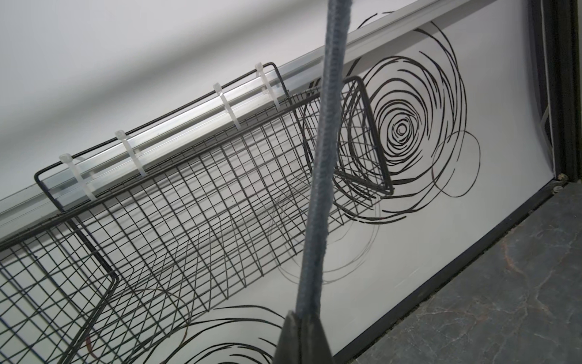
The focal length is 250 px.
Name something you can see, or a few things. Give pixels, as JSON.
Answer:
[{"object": "dark grey-blue insole", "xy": [326, 122]}]

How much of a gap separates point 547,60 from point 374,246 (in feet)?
1.477

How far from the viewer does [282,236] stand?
1.241 feet

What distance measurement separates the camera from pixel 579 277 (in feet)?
1.040

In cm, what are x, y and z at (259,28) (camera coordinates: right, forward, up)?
(-3.8, 29.8, 17.3)

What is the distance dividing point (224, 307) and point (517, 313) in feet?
1.351

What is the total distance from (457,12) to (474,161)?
247 mm

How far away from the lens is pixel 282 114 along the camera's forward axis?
291 mm

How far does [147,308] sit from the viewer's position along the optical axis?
0.330m

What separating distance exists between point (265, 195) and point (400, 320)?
29.8 cm

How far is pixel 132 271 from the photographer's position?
31.5cm

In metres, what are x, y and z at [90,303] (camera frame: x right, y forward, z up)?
(-0.242, 0.303, -0.137)

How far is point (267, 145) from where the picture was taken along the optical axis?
325 mm

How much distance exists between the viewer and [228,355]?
0.379 m

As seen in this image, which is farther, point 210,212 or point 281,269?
point 281,269

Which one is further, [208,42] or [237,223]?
[237,223]

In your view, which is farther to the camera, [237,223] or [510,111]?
[510,111]

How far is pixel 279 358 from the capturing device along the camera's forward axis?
69mm
